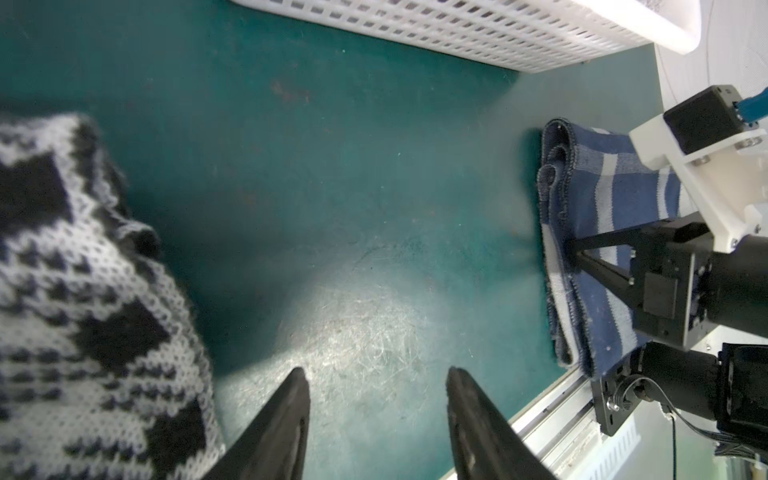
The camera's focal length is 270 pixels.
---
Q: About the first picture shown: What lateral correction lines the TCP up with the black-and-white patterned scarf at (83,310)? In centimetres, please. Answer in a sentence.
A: Compared with the fingertips, the black-and-white patterned scarf at (83,310) sits off to the side by 8.6 cm left.
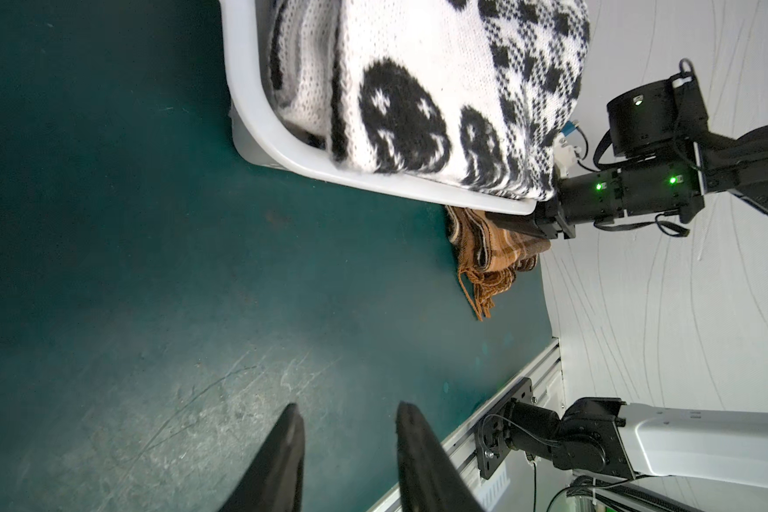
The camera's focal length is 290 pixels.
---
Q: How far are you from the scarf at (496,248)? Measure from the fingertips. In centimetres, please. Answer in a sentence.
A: Measured at the fingertips, my distance to the scarf at (496,248) is 35.5 cm.
